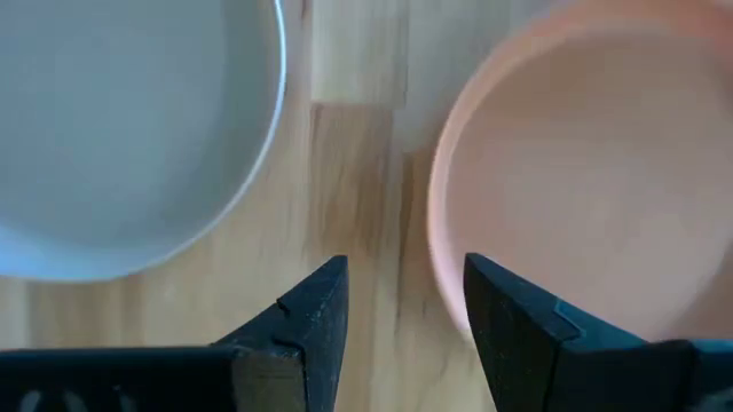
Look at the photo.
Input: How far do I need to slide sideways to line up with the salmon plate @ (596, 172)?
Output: Right by 97mm
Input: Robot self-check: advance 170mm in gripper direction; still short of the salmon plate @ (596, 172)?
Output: No
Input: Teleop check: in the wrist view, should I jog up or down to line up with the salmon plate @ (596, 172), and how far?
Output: Up by 8mm
